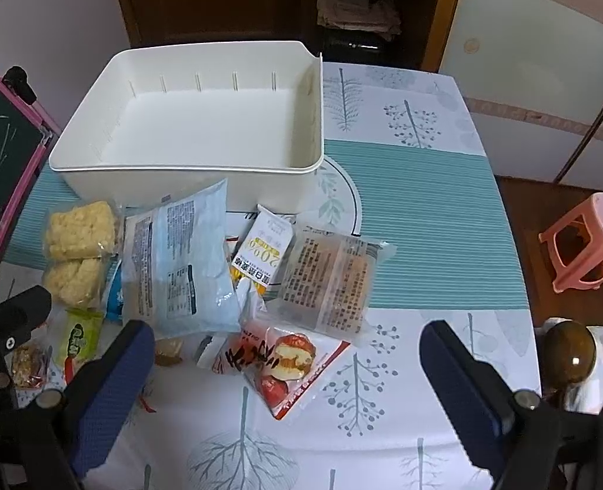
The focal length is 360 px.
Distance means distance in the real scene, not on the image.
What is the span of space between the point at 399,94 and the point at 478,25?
55.1 centimetres

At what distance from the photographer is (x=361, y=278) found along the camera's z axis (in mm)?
321

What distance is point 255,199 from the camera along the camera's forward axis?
0.374 metres

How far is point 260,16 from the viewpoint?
137.3 cm

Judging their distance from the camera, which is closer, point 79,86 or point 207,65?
point 207,65

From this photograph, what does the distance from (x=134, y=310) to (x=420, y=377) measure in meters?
0.260

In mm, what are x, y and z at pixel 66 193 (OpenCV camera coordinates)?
(-320, -66, 413)

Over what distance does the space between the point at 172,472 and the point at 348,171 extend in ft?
1.265

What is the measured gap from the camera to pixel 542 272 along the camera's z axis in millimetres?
1109

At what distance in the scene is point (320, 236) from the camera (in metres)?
0.345

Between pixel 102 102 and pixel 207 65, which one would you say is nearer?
pixel 102 102

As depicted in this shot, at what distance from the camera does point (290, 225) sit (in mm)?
378

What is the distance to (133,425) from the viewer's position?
0.931 ft

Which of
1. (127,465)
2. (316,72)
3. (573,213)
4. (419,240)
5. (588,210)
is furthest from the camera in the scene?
(573,213)

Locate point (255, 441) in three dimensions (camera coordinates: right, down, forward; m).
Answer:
(-0.039, 0.176, 0.285)

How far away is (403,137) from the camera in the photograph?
46.9 cm

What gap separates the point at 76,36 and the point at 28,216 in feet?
3.609

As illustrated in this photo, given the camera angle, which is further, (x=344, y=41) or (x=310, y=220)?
(x=344, y=41)

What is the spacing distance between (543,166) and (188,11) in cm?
169.9

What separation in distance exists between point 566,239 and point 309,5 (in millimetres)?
1427

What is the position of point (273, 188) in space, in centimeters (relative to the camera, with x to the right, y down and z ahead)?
(-2.8, -5.6, 35.4)

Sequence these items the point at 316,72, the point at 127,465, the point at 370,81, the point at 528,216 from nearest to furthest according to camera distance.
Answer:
1. the point at 127,465
2. the point at 316,72
3. the point at 370,81
4. the point at 528,216

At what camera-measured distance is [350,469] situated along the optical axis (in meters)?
0.273
